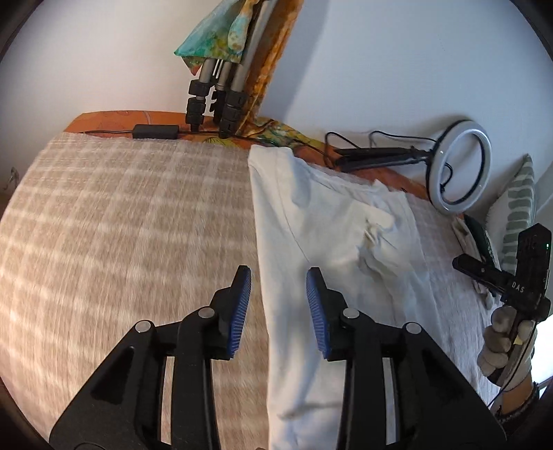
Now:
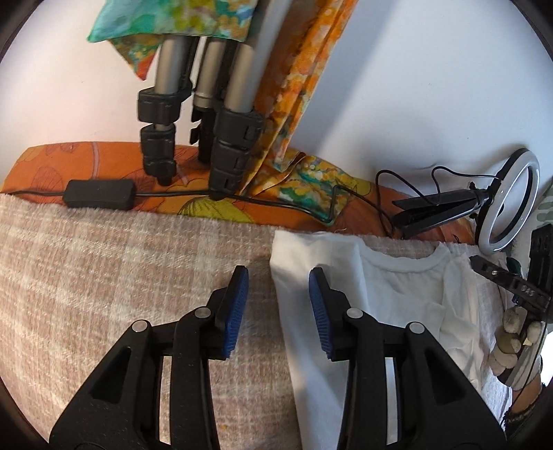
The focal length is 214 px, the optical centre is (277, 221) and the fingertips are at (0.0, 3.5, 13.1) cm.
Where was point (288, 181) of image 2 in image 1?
[262, 133]
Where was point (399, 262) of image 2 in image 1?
[334, 179]
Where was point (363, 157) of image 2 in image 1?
[313, 124]
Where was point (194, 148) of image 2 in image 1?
[210, 116]
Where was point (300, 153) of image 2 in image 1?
[270, 119]
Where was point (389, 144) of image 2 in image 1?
[331, 115]
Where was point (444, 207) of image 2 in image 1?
[375, 154]
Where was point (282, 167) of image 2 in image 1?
[258, 122]
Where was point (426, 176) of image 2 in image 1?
[365, 138]
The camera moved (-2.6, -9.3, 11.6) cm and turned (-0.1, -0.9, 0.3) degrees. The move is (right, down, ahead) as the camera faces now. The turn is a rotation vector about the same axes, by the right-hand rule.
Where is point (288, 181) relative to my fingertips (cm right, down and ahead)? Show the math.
Match in image 1: (262, 133)
Lens distortion: too large to triangulate
Depth by eye ~ 16.2 cm
Right of the camera = (x - centre x) * depth / focal length = (288 - 277) * 16.2 / 214 = 0.8 cm
Down from the camera = (y - centre y) * depth / focal length = (181 - 221) * 16.2 / 214 = -3.0 cm
Offset = (right, down, depth) - fingertips = (0.8, -3.0, 16.2) - (0.0, 3.5, 13.1) = (0.8, -6.5, 3.1) cm
Between the fingers? no
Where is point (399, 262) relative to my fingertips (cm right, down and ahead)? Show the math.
Match in image 1: (334, 179)
Lens distortion: too large to triangulate
Depth by eye ~ 17.2 cm
Right of the camera ~ 11.3 cm
Down from the camera ~ 3.9 cm
Offset = (right, down, depth) - fingertips = (11.3, 3.9, 17.2) - (0.0, 3.5, 13.1) = (11.3, 0.4, 4.1) cm
Between the fingers? no
